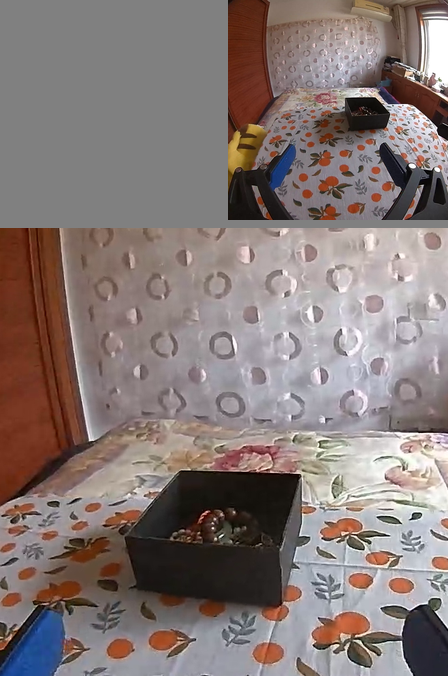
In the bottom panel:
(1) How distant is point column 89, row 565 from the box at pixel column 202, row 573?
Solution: about 13.6 centimeters
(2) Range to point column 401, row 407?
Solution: about 202.9 centimeters
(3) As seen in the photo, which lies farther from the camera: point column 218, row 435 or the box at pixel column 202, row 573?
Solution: point column 218, row 435
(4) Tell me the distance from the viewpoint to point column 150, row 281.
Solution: about 209.8 centimeters
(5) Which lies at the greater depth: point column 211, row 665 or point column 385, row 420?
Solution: point column 385, row 420
